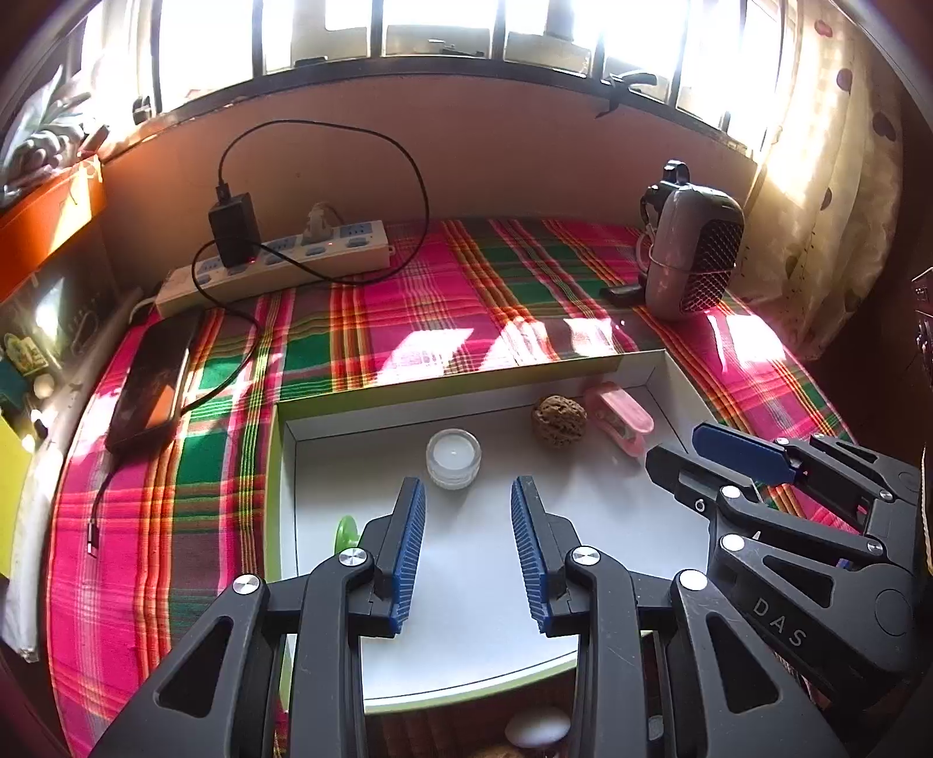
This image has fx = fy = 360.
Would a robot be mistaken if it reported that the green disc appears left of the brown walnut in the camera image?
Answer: no
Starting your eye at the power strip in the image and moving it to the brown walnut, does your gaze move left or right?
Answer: right
